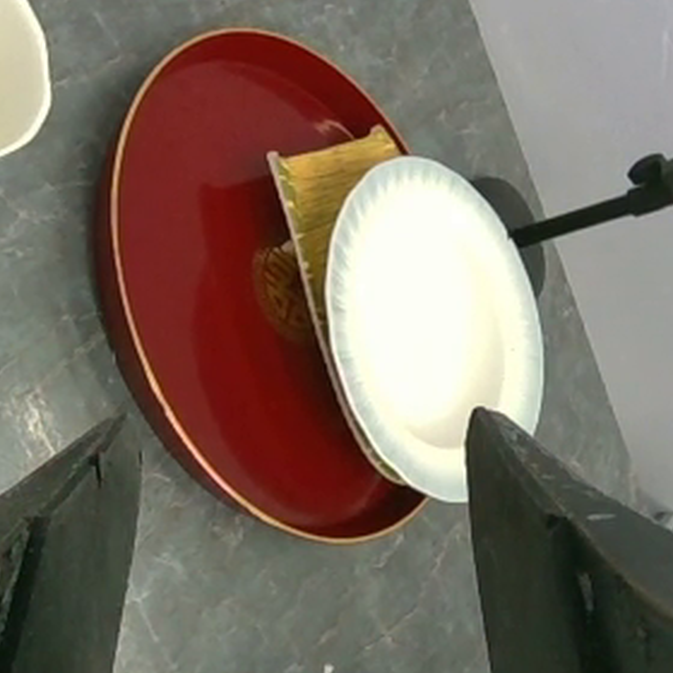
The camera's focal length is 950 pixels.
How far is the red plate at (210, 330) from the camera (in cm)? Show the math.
Actual span: about 27.9 cm
Edges: (239, 33), (268, 520)
Apparent span = sqrt((268 - 239)^2 + (520 - 33)^2) = 488 px
Depth = focal length * actual span / apparent span = 950 * 27.9 / 488 = 54.3 cm
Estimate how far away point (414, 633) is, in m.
0.576
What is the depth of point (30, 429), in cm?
40.9
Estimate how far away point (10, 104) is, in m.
0.317
